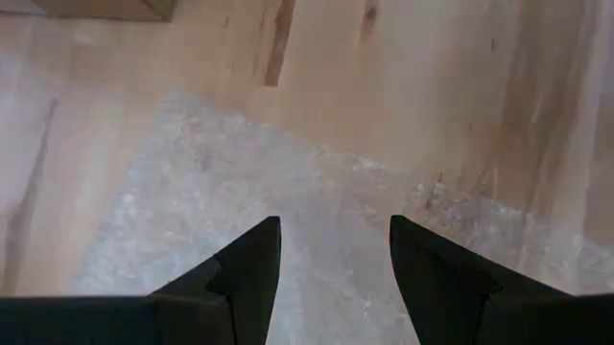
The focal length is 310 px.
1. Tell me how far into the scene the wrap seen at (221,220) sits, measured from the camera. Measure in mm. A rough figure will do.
203
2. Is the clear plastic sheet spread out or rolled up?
It is spread out flat on the wooden surface.
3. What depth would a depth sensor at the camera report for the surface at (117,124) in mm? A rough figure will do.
226
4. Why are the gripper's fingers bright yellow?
They're black, not yellow.
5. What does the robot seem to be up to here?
Probably handling the clear plastic wrap.
